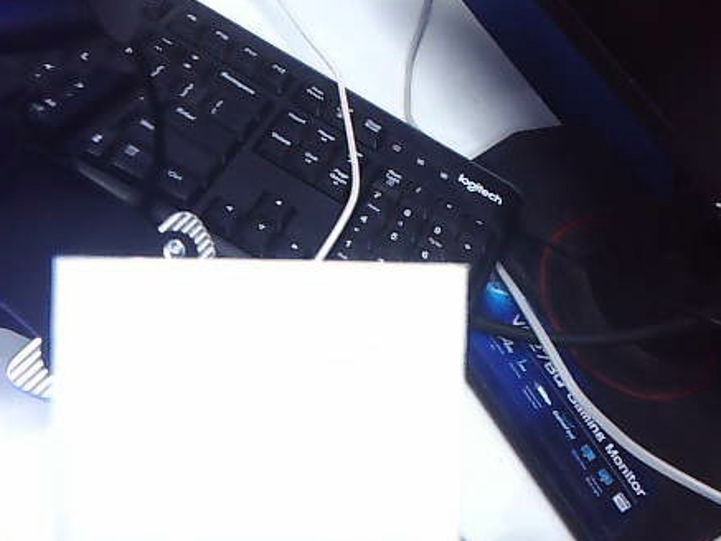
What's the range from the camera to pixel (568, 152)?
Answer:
21.7 in.
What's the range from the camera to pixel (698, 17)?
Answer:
12.6 in.
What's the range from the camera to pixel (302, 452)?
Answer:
3.5 in.
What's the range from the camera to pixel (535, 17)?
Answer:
21.7 in.
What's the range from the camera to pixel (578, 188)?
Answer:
21.2 in.
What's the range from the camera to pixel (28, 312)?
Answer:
9.2 in.
